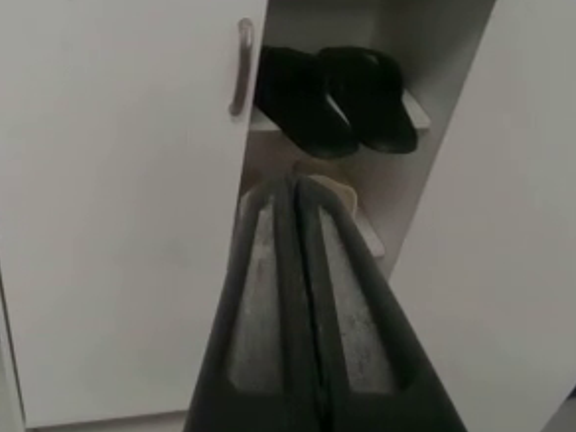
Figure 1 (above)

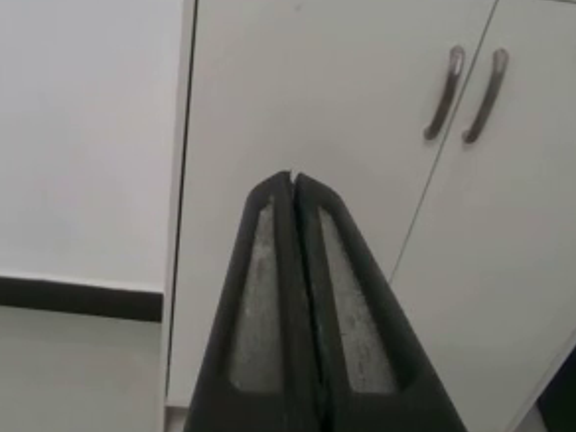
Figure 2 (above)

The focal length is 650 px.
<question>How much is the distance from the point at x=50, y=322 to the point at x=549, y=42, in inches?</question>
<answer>33</answer>
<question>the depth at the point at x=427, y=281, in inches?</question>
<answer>27</answer>
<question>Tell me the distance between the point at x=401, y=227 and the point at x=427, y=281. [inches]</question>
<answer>3</answer>
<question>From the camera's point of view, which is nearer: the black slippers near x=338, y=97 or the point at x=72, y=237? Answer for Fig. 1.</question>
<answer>point at x=72, y=237</answer>
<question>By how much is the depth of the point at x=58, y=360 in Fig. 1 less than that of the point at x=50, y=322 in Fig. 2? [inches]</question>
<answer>14</answer>
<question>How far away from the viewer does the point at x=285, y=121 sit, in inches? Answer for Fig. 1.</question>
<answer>25</answer>
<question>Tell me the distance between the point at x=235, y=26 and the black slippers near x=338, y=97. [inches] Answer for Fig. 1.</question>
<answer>9</answer>
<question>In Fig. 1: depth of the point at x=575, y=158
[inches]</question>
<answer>23</answer>
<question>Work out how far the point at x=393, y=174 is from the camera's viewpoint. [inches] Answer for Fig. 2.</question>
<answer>23</answer>
